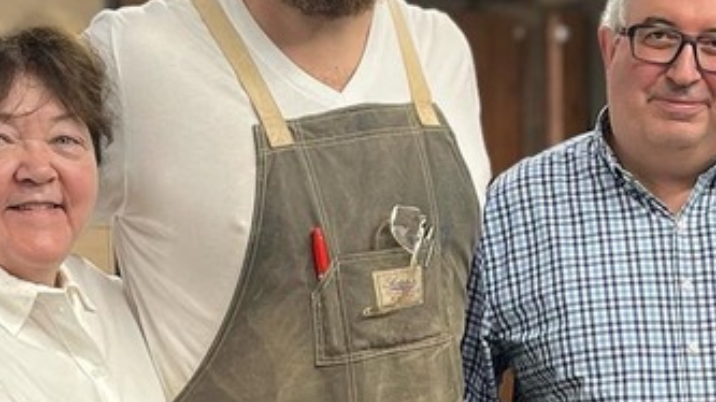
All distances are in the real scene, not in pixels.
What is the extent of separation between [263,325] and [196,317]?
86mm

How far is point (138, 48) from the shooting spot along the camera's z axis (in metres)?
1.74

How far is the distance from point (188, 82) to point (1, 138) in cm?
29

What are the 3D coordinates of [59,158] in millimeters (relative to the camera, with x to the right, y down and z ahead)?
(-335, -49, 1537)

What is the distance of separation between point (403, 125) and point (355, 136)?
9 cm

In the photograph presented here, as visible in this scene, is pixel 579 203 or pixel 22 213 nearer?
pixel 22 213

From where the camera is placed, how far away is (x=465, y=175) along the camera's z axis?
1.91m

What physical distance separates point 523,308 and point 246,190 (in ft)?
1.46

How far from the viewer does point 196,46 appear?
1.76 meters

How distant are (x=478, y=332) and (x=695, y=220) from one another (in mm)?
357

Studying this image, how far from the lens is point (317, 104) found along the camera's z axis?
5.81ft

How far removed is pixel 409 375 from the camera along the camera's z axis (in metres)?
1.77

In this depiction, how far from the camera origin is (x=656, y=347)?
1795 millimetres

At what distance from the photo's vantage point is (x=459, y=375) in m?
1.86

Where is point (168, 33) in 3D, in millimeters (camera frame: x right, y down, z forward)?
(-246, -221, 1769)

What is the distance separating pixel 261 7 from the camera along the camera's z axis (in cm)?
180

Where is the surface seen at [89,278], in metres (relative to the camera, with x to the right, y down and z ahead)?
(-0.33, 0.10, 1.71)

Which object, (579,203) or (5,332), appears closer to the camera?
(5,332)

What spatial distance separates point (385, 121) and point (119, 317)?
0.43 metres

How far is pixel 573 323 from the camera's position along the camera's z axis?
1.83 m
